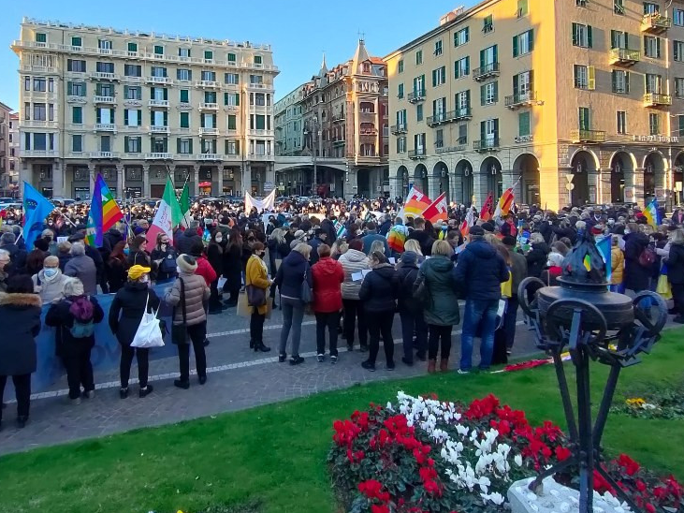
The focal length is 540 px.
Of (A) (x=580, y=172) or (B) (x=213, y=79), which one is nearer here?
(A) (x=580, y=172)

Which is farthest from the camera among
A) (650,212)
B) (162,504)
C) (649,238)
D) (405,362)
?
(650,212)

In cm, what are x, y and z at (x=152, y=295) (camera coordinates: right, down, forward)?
(-254, 52, 703)

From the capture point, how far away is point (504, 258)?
329 inches

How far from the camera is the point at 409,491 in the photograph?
4393mm

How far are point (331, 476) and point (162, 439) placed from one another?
1.99m

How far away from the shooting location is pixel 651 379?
24.0 ft

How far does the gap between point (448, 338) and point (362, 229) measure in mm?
7950

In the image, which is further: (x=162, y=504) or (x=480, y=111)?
(x=480, y=111)

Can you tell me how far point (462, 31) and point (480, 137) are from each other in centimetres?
951

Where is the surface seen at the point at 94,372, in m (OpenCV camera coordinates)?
(-3.80, 1.78, 8.04)

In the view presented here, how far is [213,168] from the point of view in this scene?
7086cm

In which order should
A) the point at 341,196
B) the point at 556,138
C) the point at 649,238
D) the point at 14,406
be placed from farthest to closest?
the point at 341,196 > the point at 556,138 > the point at 649,238 > the point at 14,406

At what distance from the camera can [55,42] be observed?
2391 inches

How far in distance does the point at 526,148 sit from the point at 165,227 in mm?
36089

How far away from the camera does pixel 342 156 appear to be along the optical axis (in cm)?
7914

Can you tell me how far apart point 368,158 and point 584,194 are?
36175 millimetres

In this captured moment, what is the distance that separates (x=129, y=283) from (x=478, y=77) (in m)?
43.1

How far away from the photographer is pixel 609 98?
4131 centimetres

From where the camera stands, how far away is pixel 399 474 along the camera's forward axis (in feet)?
14.6

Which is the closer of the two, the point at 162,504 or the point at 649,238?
the point at 162,504

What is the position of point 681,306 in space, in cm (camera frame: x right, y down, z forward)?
(671, 99, 1104)

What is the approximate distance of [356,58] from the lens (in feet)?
252
